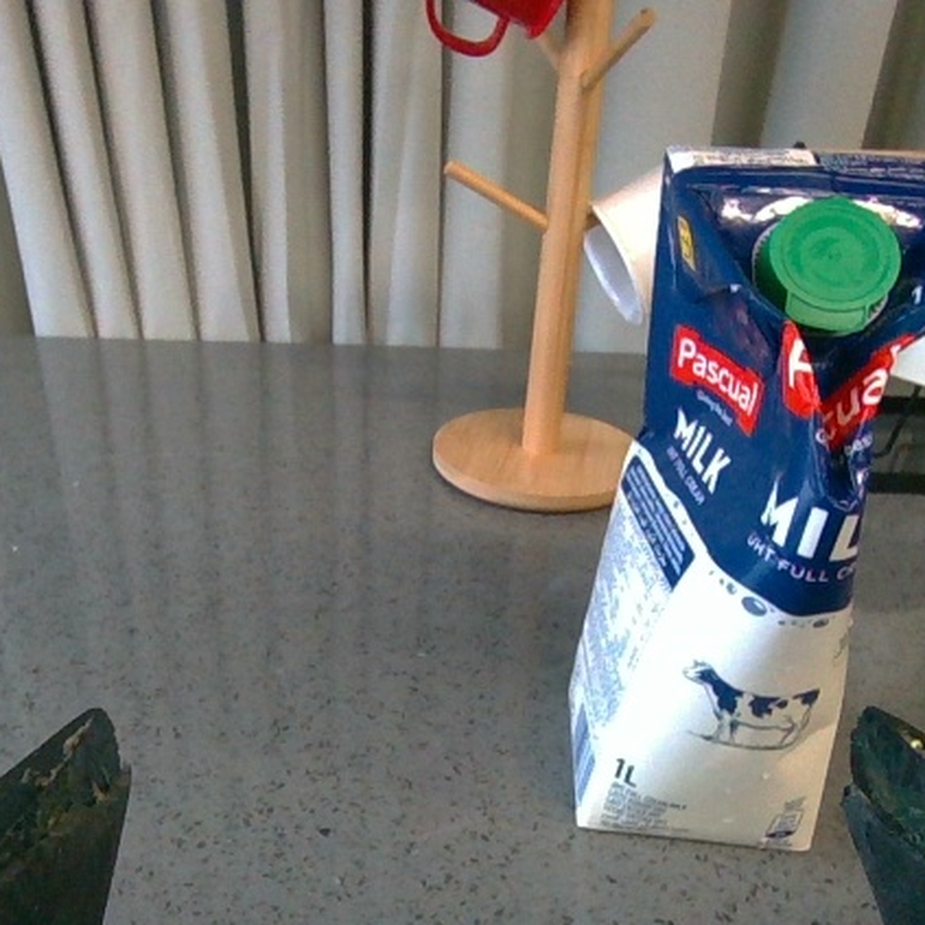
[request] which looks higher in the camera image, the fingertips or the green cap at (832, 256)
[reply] The green cap at (832, 256) is higher in the camera image.
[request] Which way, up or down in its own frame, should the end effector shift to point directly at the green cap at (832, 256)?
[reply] The gripper should go up.
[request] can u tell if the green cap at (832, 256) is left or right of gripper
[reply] My answer: right.
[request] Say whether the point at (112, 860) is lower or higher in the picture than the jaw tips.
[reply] The point at (112, 860) is lower in the picture.
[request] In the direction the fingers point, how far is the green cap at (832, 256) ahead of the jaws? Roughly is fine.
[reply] Approx. 5 inches.
